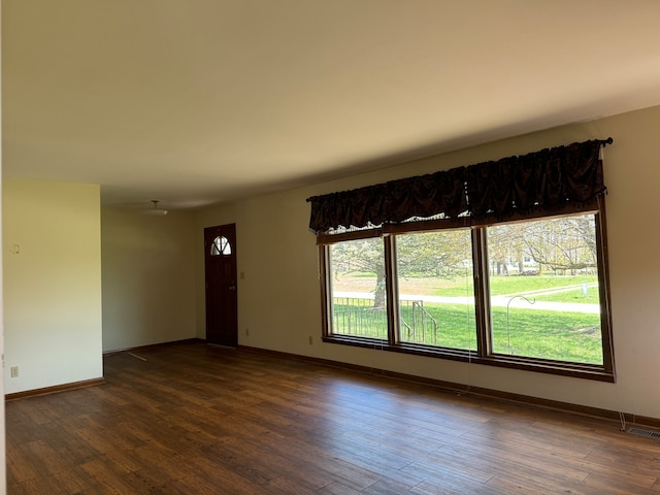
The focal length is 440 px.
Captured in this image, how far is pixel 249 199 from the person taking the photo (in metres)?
7.05

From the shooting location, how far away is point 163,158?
4285 millimetres

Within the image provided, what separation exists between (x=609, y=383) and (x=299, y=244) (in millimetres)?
3953

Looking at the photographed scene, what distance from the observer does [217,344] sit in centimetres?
771

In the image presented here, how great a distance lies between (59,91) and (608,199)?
408 centimetres

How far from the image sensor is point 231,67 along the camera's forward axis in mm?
2418

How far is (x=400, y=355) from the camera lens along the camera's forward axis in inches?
197

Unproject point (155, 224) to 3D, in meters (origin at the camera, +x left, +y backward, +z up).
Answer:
(3.15, -7.86, 0.42)

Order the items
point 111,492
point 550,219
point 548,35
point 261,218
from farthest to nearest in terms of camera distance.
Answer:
point 261,218 > point 550,219 > point 111,492 > point 548,35

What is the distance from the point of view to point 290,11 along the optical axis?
1.92 m

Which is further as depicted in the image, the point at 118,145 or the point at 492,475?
the point at 118,145

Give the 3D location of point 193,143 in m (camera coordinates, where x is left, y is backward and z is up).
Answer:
(1.21, -3.86, 0.92)

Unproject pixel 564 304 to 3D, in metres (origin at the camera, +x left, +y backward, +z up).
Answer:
(-2.09, -3.89, -0.51)

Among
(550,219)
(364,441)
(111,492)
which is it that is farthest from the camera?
(550,219)

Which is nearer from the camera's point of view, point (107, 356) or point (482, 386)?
point (482, 386)

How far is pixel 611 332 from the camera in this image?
11.7 feet

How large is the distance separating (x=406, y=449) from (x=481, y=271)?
197 cm

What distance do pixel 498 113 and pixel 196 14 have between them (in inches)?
94.1

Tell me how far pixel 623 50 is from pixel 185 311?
759 centimetres

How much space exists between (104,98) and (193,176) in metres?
2.40

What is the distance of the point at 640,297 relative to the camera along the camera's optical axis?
3.42 m

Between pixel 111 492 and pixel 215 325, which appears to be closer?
pixel 111 492

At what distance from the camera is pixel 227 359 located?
21.3ft
